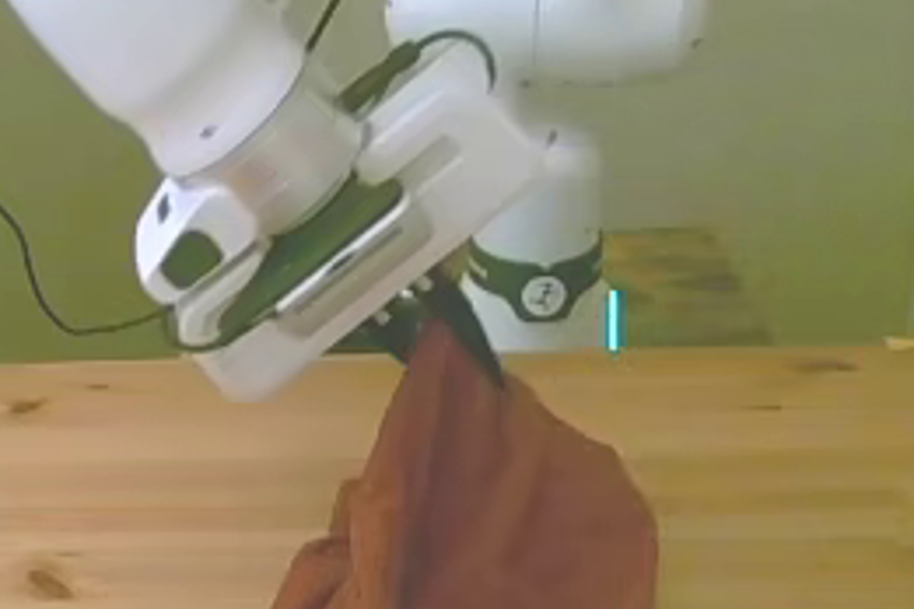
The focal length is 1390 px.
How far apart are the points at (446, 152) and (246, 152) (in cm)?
10.4
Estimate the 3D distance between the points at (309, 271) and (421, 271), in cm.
5.9
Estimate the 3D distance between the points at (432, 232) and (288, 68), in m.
0.114
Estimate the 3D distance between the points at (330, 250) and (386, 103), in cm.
7.6
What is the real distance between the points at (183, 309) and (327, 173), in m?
0.101
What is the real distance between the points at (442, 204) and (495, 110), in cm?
5.2
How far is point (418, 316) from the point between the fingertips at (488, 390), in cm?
6.6
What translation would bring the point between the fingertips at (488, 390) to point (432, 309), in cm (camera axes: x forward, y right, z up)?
-4.8, -3.4, 3.9
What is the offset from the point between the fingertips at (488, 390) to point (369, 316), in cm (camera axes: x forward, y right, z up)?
-5.2, -6.7, 3.5
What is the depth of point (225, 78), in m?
0.602
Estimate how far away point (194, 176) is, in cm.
63.4
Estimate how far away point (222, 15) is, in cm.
59.2
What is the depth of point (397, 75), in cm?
65.0
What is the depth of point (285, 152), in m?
0.622
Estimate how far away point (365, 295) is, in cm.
69.8
